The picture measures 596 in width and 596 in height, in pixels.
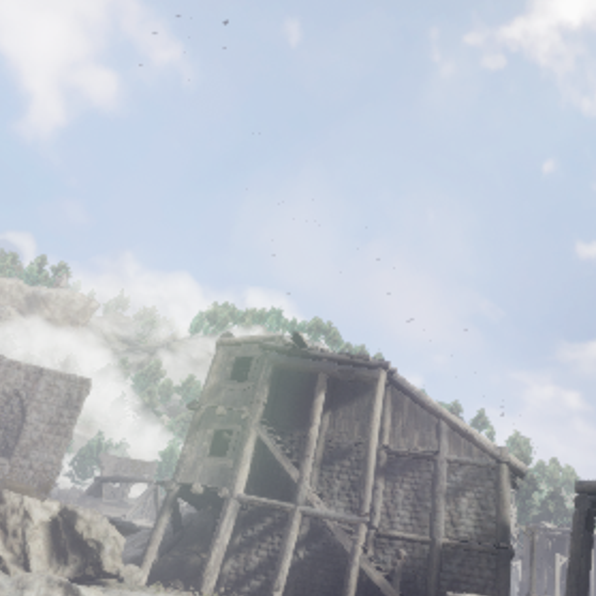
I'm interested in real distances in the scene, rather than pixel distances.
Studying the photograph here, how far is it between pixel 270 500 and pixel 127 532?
11.5 m

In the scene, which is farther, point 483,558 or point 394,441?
point 394,441

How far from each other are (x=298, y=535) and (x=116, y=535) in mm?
7455

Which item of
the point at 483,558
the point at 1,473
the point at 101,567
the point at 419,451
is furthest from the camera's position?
the point at 1,473

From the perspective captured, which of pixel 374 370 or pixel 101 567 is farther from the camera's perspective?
pixel 374 370

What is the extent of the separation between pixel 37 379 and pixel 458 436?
843 inches

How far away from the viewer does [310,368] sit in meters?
28.3

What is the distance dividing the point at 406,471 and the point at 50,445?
1826 centimetres

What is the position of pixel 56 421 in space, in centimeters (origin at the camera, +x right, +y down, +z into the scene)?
(-1129, 547, 3770)

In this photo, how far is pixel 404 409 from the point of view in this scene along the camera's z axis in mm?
29355

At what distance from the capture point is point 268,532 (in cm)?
2848

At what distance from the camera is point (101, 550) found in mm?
23070

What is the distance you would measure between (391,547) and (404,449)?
11.2ft

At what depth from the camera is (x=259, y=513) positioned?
28.8 meters

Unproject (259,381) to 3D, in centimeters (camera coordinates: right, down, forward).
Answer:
(-120, 295, 2854)

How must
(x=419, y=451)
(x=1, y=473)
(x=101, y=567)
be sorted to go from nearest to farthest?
(x=101, y=567), (x=419, y=451), (x=1, y=473)

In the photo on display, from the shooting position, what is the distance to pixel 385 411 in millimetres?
29360

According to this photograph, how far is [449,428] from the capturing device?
28.8 metres

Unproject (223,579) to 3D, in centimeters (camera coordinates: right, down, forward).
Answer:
(-228, 968, 2808)

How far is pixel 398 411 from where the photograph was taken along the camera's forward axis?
96.4 feet

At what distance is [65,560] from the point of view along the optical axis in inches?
914

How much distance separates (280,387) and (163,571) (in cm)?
749
